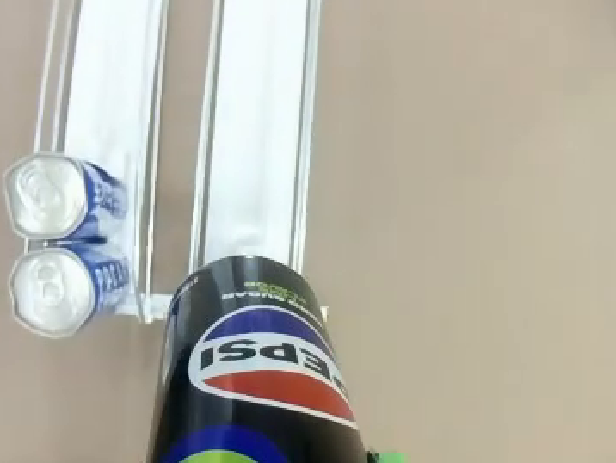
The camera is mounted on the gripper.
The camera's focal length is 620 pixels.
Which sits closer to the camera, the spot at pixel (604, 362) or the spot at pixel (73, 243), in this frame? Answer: The spot at pixel (73, 243)
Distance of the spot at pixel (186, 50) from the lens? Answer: 48 centimeters
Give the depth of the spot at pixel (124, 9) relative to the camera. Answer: 47 centimeters
